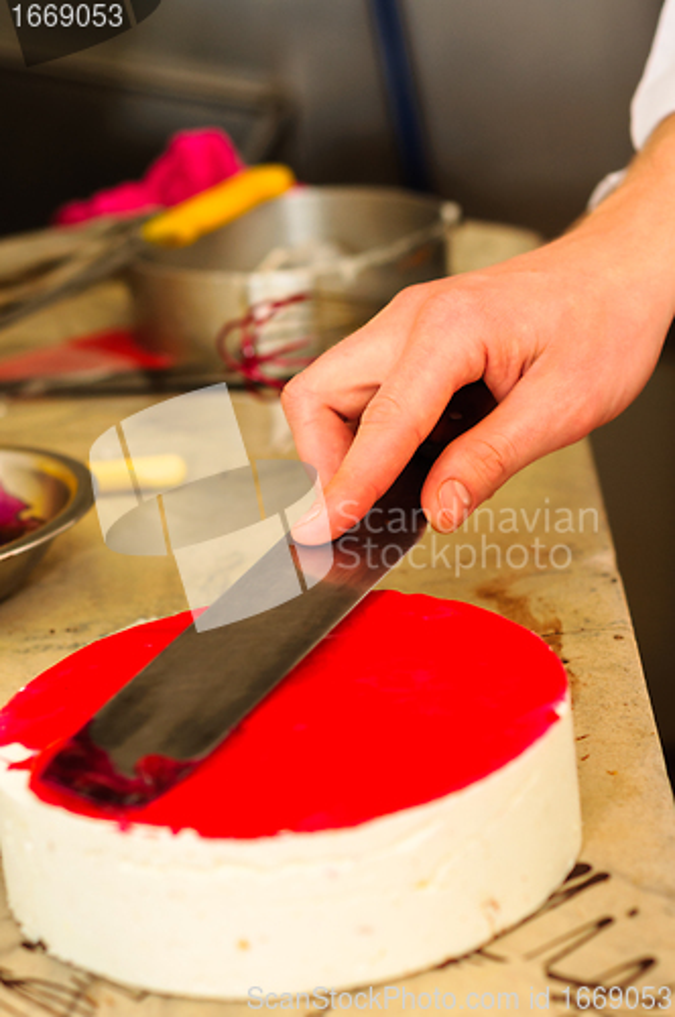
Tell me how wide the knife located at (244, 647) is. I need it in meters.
roughly 0.044 m
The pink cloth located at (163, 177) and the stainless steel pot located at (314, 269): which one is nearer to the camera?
the stainless steel pot
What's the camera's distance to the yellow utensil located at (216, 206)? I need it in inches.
roughly 43.2 in
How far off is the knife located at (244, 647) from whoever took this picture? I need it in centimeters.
roughly 66.3 cm
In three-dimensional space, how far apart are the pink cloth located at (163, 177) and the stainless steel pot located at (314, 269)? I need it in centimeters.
roughly 35.5 cm
